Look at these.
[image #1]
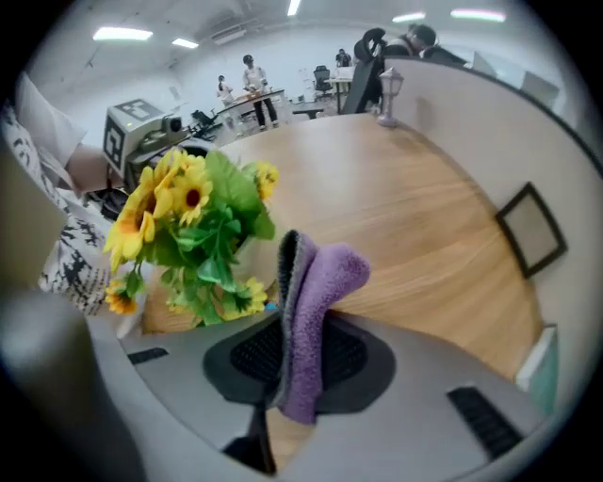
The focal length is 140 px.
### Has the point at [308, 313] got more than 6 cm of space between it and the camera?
Yep.

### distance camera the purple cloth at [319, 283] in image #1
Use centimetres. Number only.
8.4

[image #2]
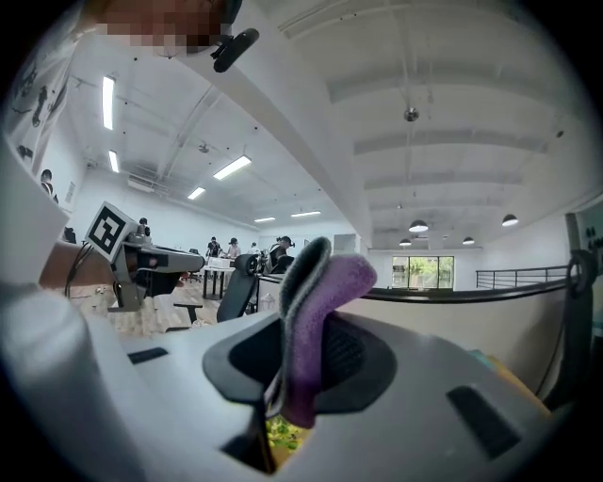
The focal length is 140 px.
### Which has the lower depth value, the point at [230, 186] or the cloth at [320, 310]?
cloth at [320, 310]

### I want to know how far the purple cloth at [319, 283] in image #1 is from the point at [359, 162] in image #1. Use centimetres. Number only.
29.2

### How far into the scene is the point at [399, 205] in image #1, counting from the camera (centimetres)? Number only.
20.2

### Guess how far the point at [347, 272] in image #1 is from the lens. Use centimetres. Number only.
8.8

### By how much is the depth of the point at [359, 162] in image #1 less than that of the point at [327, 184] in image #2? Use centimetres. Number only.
154.0

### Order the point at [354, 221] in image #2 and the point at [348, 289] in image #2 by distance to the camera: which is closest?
point at [348, 289] in image #2

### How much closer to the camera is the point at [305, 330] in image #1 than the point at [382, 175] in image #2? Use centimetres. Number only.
323.9

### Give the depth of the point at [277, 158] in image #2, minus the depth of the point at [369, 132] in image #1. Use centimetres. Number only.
295.0

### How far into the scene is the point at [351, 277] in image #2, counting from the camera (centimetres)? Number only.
8.2

